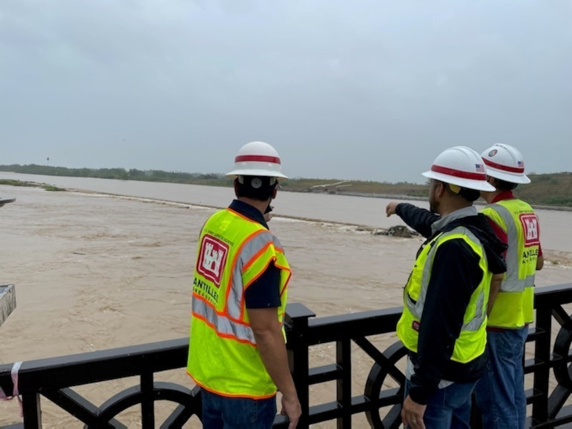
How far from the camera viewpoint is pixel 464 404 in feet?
7.29

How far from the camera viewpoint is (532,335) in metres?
2.95

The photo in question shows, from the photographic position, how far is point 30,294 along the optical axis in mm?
10523

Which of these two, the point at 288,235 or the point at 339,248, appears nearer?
the point at 339,248

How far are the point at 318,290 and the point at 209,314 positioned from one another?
11.2 m

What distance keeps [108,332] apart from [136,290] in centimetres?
323

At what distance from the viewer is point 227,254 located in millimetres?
1774

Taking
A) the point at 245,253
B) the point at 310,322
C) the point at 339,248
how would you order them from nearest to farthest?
the point at 245,253 < the point at 310,322 < the point at 339,248

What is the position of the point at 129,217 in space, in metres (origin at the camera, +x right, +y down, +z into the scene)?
(-10.18, 0.22, 29.25)

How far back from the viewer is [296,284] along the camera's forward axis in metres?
13.5

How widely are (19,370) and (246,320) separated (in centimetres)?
84

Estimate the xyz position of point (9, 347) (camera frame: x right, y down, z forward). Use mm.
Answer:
(-4483, 2158, 7305)

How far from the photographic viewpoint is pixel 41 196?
148 feet

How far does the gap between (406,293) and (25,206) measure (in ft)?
124

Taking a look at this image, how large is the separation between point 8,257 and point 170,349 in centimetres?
1527

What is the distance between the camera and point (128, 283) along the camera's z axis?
1220 cm

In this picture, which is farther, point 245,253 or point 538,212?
point 538,212

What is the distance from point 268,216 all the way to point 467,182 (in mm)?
905

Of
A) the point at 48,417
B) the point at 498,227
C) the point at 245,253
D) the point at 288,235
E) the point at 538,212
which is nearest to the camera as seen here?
the point at 245,253

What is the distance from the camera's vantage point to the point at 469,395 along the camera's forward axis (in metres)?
2.13

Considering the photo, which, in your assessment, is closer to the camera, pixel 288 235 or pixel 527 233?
pixel 527 233

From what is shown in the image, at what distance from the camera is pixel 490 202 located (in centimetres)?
301

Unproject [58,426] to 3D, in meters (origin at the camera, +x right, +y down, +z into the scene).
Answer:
(-2.61, 2.43, 5.17)
